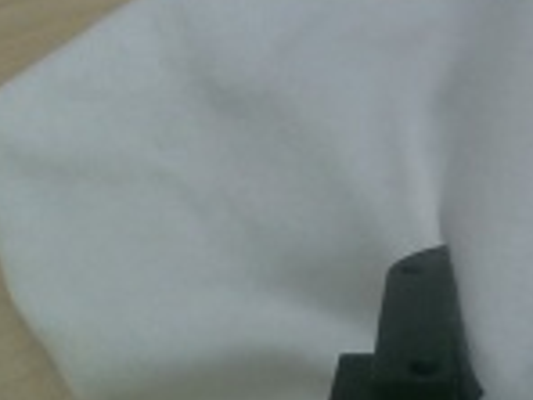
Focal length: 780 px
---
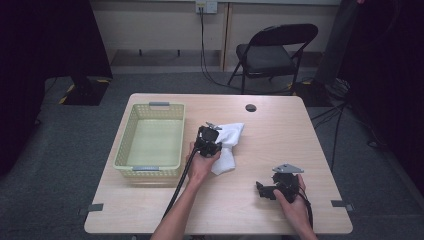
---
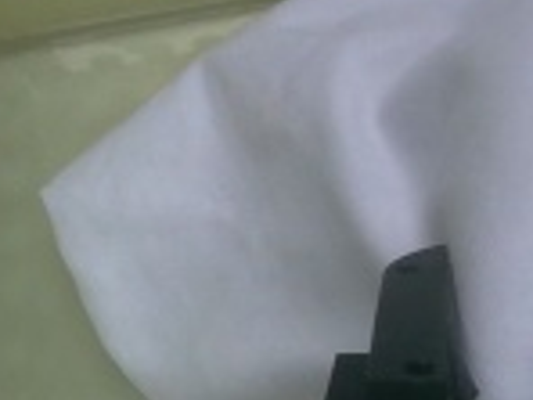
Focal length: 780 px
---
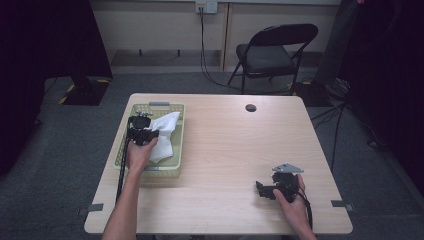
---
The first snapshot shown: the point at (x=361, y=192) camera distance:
13.9 centimeters.
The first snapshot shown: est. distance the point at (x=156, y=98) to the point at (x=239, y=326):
5.4 centimeters.
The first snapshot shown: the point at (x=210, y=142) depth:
15.7 centimeters.
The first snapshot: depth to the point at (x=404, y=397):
7.4 centimeters.
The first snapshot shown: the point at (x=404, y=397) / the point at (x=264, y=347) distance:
5.7 centimeters.
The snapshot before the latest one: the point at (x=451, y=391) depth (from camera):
7.6 centimeters.
